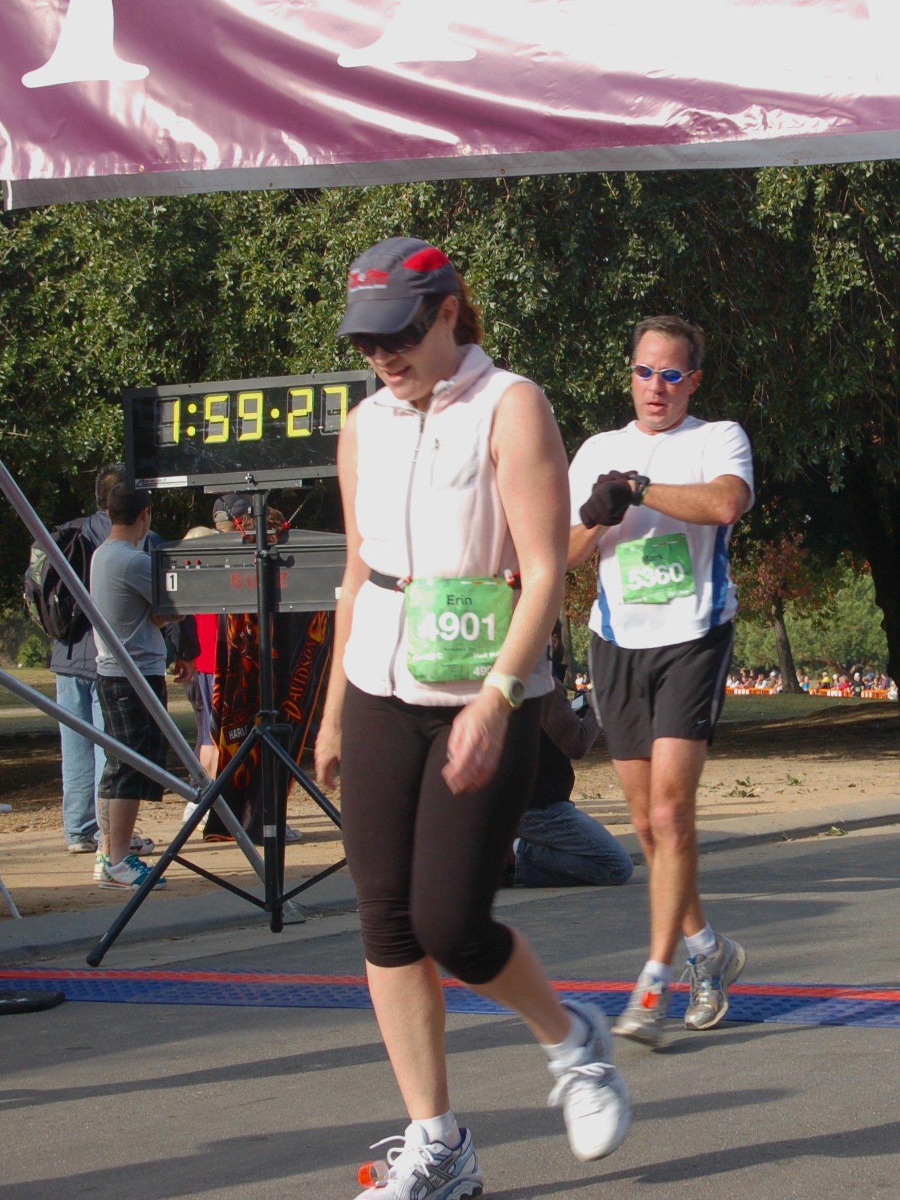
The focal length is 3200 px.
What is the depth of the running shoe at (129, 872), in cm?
1280.0
